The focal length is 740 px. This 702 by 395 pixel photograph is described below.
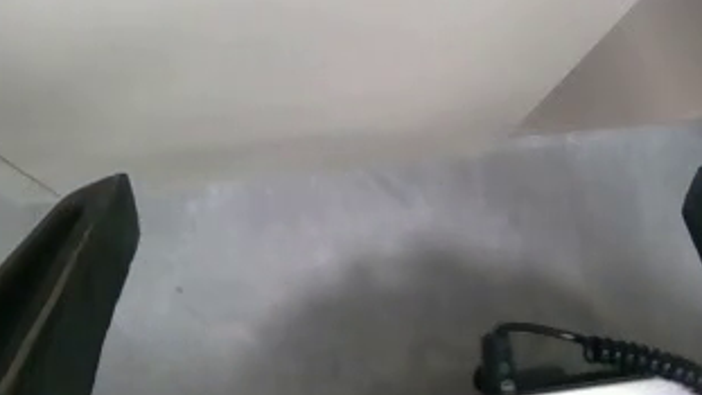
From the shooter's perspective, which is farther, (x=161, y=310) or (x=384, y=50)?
(x=161, y=310)

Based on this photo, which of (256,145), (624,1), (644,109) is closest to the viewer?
(624,1)

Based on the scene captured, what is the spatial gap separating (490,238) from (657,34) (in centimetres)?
26.1

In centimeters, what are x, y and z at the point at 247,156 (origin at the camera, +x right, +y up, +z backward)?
(-7.9, 3.0, -55.4)

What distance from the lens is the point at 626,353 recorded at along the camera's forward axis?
0.539 m

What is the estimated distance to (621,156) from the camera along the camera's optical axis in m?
0.816

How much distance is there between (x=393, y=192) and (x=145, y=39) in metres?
0.468

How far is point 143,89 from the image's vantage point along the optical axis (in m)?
0.400

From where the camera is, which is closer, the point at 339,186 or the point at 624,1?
the point at 624,1

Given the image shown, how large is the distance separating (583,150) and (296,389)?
0.406m

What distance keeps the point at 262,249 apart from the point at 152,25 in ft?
1.481

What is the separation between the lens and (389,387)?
2.463 ft

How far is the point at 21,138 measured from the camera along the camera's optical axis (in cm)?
44.7

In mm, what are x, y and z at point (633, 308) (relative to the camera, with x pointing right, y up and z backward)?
(304, -120, -785)

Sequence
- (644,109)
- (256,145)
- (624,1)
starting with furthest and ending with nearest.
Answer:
1. (644,109)
2. (256,145)
3. (624,1)

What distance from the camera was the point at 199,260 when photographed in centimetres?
75.4

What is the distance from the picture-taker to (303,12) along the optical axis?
33.9 cm

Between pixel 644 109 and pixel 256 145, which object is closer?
pixel 256 145

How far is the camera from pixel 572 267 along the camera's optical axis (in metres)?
0.788

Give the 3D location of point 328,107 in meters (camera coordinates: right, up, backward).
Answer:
(-0.015, 0.057, -0.475)

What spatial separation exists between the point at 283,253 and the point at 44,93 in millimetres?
406

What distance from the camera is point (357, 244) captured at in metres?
0.772

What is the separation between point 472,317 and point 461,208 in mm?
116
